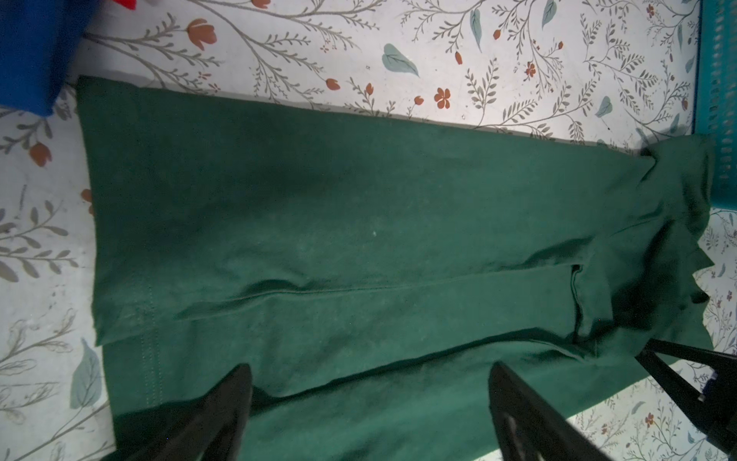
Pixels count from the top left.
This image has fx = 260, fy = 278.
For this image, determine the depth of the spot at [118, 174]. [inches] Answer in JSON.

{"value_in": 5.5}

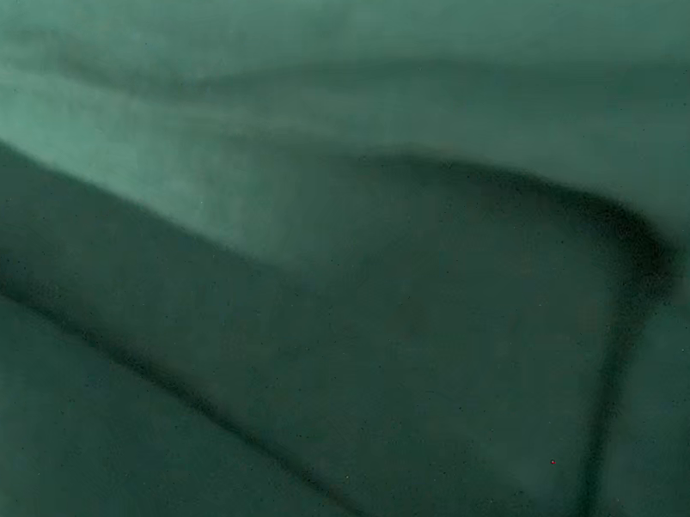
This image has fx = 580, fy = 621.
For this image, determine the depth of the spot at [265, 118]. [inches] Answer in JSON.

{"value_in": 4.0}

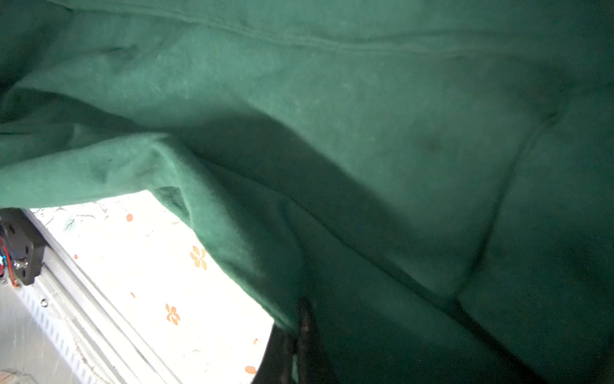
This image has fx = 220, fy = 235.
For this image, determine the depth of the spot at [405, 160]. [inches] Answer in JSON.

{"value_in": 3.7}

